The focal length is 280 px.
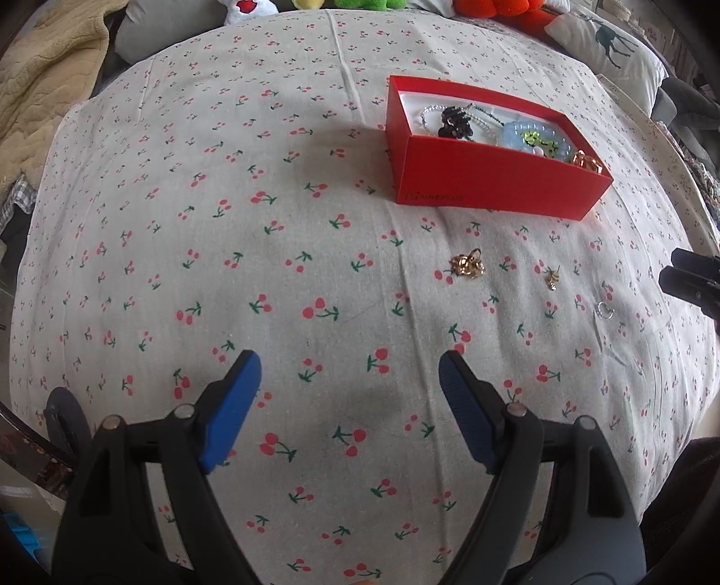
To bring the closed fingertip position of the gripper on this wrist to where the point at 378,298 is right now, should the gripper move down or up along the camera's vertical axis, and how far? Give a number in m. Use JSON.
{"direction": "up", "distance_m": 0.027}

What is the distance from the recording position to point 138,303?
0.145 m

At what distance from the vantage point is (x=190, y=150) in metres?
0.201

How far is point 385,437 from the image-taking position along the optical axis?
0.379 feet

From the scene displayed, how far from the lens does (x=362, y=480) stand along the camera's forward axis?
0.106 meters

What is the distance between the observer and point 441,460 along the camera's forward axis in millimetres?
108

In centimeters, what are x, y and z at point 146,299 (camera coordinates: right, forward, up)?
(-13.2, 14.6, -1.0)

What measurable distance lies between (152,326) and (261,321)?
0.075 m

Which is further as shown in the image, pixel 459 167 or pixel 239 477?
pixel 459 167

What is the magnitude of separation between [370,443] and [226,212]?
6.39 inches

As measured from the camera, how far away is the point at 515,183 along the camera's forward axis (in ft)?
0.500

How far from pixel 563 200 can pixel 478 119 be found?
3.63 inches

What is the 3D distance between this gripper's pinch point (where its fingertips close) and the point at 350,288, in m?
0.037

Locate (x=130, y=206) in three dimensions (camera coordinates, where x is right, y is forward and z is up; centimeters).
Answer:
(-18.8, 17.8, 6.6)

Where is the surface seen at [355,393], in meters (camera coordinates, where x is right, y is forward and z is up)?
(0.004, 0.127, -0.053)

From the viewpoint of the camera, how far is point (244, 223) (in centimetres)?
16.3

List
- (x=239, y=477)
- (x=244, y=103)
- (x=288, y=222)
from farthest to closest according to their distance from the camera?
(x=244, y=103) > (x=288, y=222) > (x=239, y=477)

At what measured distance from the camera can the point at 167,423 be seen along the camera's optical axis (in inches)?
2.41

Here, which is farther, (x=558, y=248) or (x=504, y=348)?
(x=558, y=248)

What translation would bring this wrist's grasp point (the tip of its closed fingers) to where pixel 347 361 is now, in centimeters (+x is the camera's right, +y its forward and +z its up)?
(0.0, 0.4, -0.4)

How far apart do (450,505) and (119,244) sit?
28.1 centimetres

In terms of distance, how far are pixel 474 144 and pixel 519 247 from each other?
7.9 centimetres

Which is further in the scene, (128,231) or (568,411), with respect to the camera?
(128,231)

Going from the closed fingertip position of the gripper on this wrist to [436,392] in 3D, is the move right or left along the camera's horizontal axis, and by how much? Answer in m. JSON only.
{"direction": "right", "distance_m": 0.044}

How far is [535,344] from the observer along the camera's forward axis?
0.138m

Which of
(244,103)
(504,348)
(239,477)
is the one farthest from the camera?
(244,103)

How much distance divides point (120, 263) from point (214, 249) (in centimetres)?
9.0
